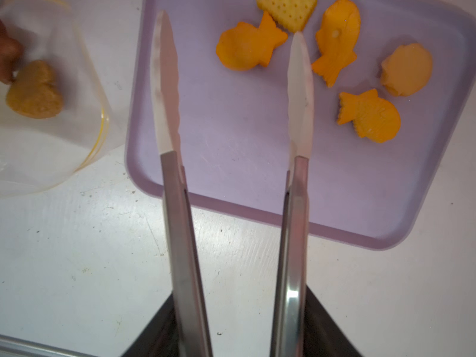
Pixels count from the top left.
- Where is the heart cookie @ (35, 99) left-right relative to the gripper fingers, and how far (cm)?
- 19.2 centimetres left
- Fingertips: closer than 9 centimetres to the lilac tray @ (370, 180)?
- no
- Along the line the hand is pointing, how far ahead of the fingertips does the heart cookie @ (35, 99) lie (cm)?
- 12.8 centimetres
